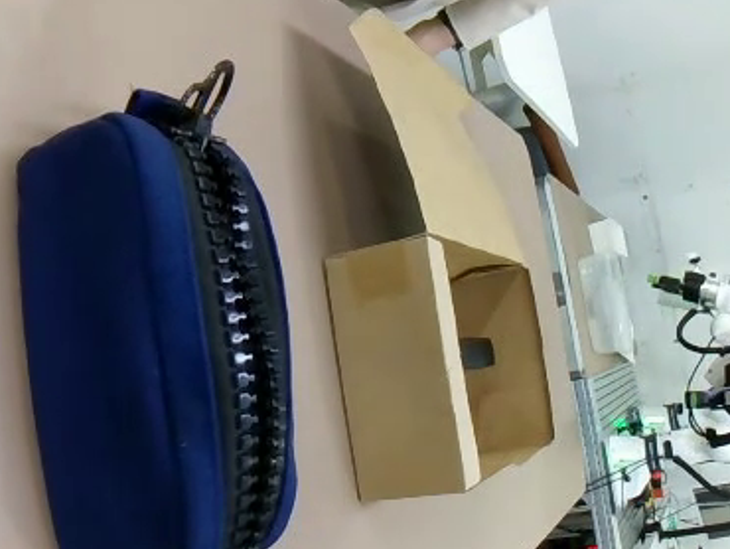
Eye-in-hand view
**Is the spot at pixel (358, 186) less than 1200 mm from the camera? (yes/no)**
yes

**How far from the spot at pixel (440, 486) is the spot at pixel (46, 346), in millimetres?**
292 mm

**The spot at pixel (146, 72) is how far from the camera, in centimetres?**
40.5 cm

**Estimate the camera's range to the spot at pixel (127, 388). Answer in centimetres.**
26.3 cm

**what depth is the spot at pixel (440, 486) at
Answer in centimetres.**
47.4 cm

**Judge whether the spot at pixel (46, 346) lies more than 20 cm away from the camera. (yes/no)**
yes

